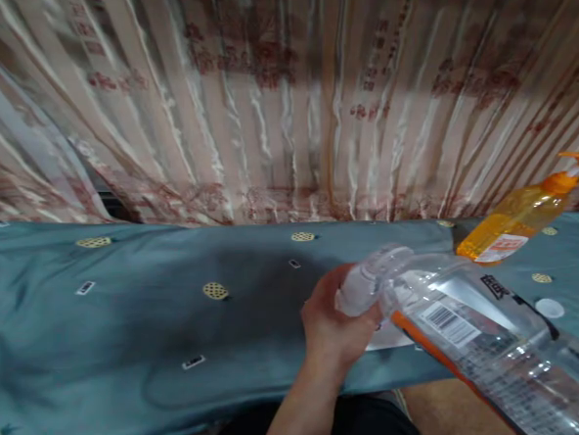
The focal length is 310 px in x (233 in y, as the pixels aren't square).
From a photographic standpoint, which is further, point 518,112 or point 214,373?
point 518,112

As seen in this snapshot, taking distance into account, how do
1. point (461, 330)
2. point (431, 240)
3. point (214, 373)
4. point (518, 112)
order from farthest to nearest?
1. point (518, 112)
2. point (431, 240)
3. point (214, 373)
4. point (461, 330)

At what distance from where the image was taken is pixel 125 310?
433 mm

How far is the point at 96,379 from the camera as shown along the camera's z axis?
1.165 feet

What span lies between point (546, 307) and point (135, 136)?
39.29 inches

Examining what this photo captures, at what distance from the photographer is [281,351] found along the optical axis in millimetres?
379

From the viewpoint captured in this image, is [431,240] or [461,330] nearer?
[461,330]

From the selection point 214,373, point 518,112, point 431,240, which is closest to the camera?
point 214,373

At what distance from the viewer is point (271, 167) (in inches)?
38.00

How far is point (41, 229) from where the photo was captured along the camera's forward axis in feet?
1.722

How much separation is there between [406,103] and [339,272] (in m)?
0.770

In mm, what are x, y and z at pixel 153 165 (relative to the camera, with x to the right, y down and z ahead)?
(-341, -171, 935)

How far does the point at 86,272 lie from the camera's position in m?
0.479

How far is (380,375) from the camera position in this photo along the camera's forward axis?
34.8 cm

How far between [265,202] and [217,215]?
0.162 meters

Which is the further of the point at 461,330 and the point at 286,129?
the point at 286,129

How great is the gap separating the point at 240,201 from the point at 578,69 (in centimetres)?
104.0

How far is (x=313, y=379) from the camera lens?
9.71 inches

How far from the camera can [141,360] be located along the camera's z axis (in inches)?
14.73

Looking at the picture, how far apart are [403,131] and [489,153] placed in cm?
28.5

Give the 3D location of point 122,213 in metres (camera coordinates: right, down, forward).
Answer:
(-0.541, -0.007, 1.191)

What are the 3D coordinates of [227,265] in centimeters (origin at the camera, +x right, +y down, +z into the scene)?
(-9.0, 9.8, 49.6)

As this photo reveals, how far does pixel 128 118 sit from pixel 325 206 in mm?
548
